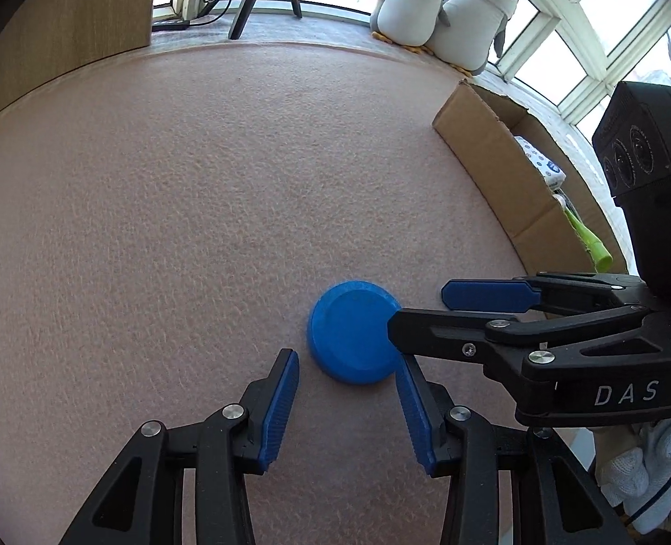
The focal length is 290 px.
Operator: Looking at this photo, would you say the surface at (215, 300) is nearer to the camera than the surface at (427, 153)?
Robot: yep
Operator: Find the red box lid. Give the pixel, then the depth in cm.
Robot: This image doesn't seem to have a red box lid in it.
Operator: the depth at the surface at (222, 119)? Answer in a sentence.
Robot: The surface at (222, 119) sits about 18.1 centimetres away.
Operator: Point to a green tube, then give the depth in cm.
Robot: (588, 240), 19.3 centimetres
